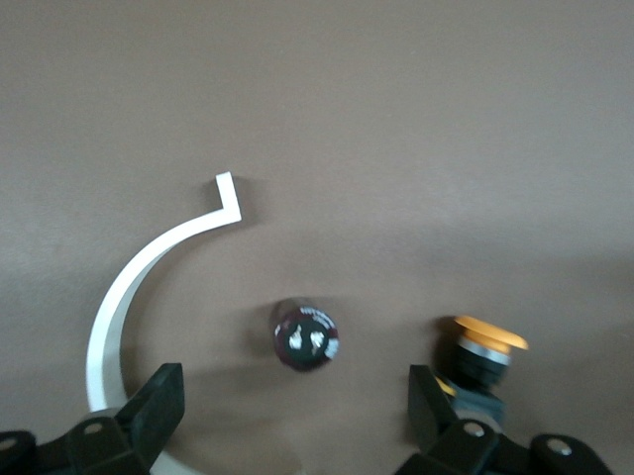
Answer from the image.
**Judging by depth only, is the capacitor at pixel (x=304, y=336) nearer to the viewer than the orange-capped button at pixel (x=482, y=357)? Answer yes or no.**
yes

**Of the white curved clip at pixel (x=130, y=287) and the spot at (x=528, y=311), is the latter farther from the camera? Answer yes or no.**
yes

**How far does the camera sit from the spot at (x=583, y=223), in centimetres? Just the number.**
25.6

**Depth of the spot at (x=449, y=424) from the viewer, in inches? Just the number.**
4.4

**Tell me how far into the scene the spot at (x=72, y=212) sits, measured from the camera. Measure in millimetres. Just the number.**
200

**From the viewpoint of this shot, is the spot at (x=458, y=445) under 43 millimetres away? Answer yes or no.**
no

